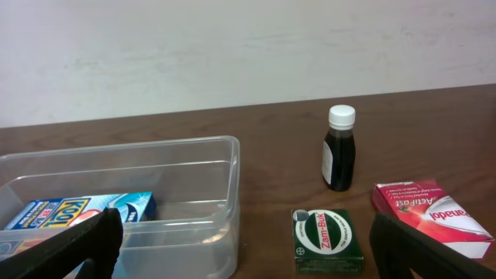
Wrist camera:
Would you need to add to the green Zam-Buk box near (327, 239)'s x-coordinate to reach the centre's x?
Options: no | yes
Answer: no
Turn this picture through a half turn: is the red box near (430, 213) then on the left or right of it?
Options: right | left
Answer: left
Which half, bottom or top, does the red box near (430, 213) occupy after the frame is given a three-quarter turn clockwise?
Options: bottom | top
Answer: top
